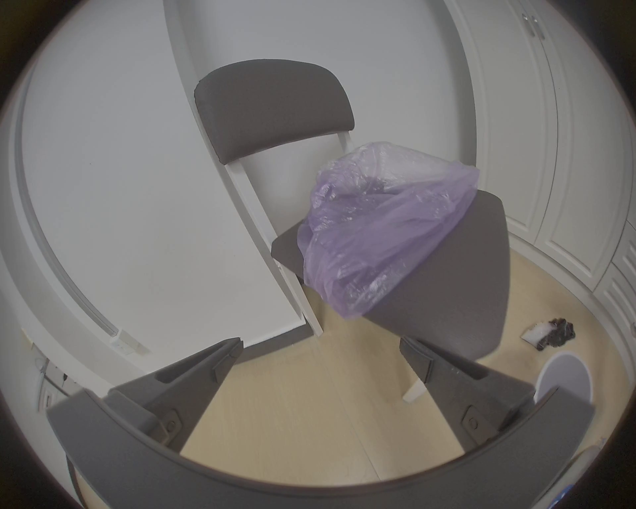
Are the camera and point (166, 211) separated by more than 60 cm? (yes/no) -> no
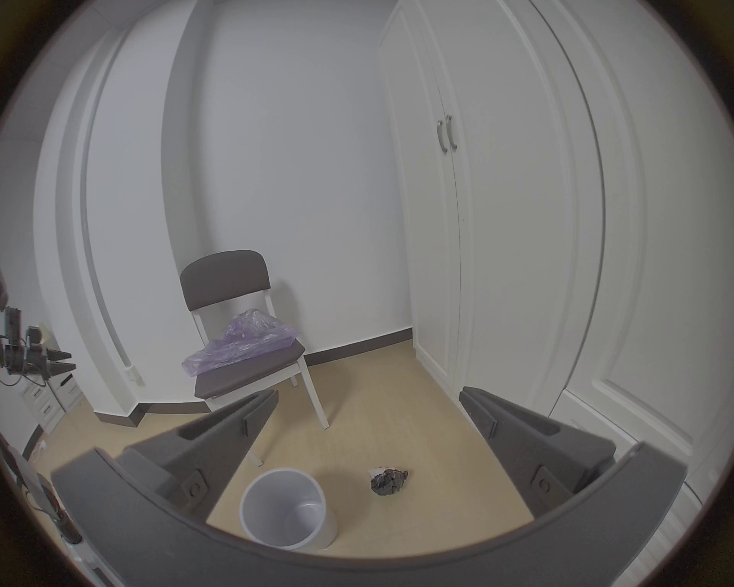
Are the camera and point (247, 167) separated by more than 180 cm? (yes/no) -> no
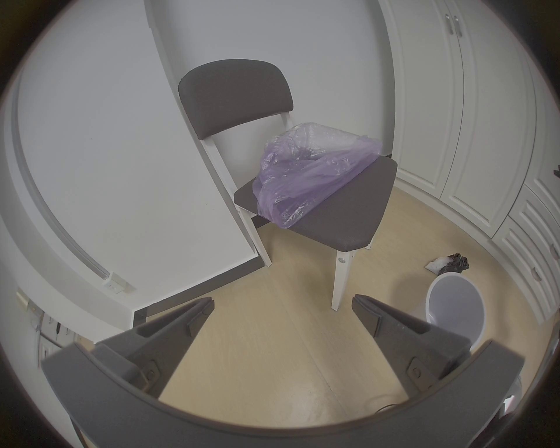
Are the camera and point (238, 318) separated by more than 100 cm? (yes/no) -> no
